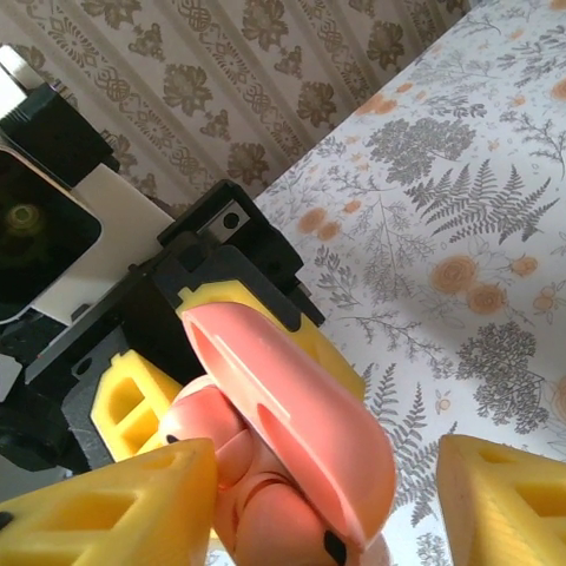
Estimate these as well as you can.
Switching this landscape shot to portrait by rotating it 90 degrees to the left, is the lid at x=295, y=401 above or below the earbuds at x=206, y=430? Answer: Above.
If you stood behind the lens, would the lid at x=295, y=401 be on your right compared to the earbuds at x=206, y=430? Answer: Yes.
